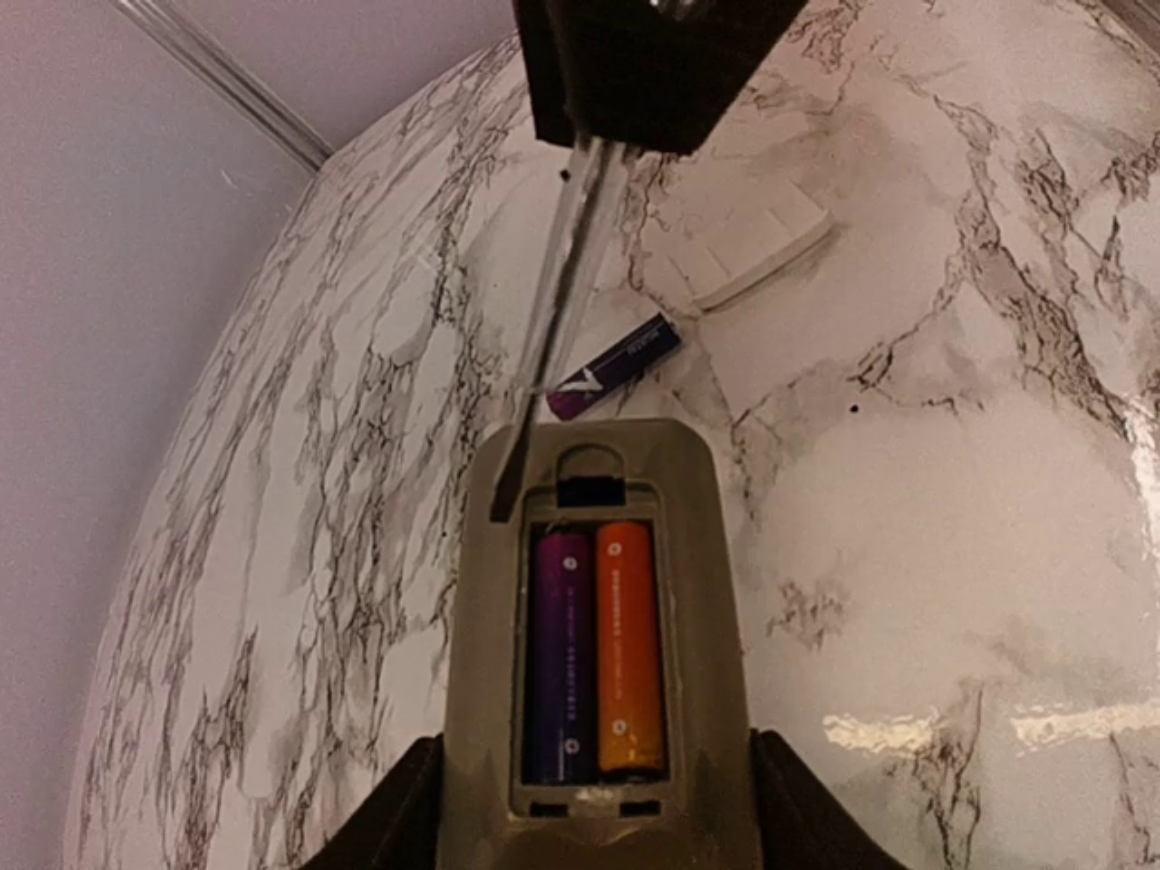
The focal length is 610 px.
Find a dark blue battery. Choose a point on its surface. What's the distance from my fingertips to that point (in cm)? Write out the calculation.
Where the fingertips would meet: at (597, 766), depth ≈ 9.3 cm
Dark blue battery: at (562, 608), depth ≈ 9.6 cm
Forward = object depth − fingertip depth = 9.6 − 9.3 = 0.3 cm
Right of the fingertips ≈ -0.6 cm
Down from the fingertips ≈ -2.7 cm
Total distance = √(forward² + right² + down²) = √(0.3² + (-0.6)² + (-2.7)²) = 2.8 cm
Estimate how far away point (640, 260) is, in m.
0.205
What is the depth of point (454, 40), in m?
0.545
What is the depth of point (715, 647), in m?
0.091
